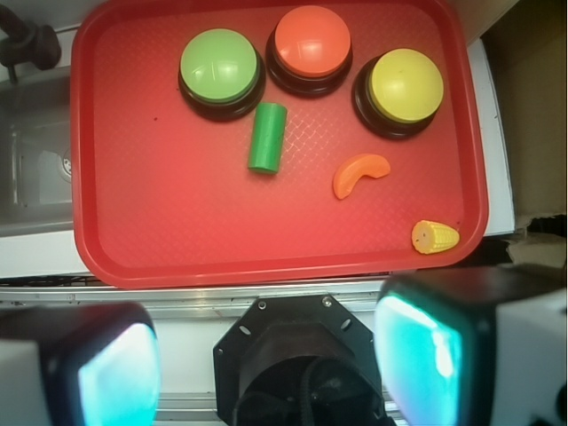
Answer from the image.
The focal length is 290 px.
Point to a yellow button.
Answer:
(x=406, y=87)
Give a pixel on the cylinder, and its distance along the optical axis in inches.
Answer:
(x=265, y=137), 10.7 inches
